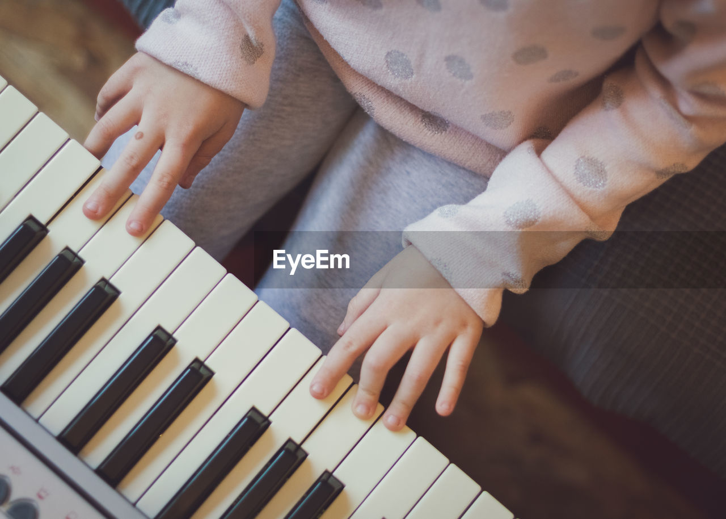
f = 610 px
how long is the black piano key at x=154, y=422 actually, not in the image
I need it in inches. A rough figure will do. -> 3
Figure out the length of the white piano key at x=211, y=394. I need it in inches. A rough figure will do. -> 5
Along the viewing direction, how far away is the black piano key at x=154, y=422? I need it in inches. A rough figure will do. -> 13
